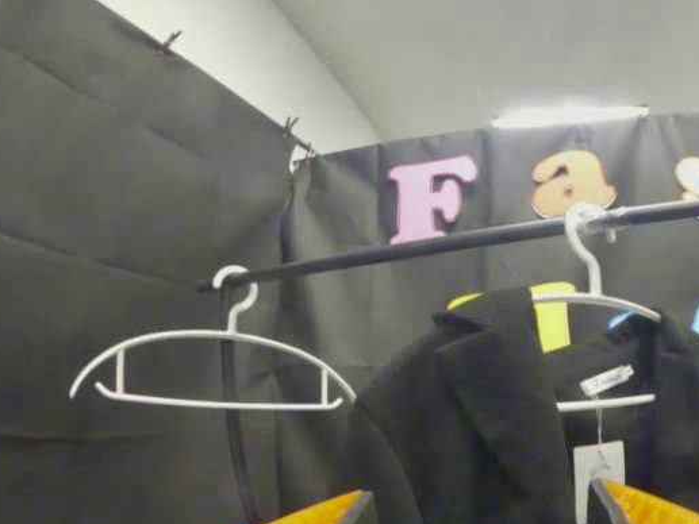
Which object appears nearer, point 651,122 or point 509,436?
point 509,436

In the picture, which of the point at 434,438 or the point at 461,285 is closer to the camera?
the point at 434,438

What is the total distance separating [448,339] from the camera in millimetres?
271

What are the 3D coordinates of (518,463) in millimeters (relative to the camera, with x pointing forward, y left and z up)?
(225, -96, -143)

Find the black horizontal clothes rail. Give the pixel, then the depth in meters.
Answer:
(595, 223), 0.337 meters

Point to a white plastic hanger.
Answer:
(592, 296)

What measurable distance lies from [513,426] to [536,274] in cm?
83.8

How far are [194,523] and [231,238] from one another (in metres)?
0.845

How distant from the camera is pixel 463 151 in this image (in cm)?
128.1

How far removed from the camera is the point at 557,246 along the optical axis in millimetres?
1000

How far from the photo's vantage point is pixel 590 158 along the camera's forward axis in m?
1.076

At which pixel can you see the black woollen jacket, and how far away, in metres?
[491,512], 0.228 metres

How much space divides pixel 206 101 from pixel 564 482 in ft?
4.513

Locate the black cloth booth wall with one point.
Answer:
(58, 228)

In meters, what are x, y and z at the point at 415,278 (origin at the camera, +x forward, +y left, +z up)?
(1.154, -0.177, -0.052)

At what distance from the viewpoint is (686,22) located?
59.54 inches

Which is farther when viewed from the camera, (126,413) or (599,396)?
(126,413)

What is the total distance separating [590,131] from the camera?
1.113 m

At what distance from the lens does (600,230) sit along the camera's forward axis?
13.30 inches

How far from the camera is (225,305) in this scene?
0.572m

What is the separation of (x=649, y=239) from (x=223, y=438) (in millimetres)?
1204

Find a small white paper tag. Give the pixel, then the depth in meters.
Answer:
[596,465], 0.305 meters
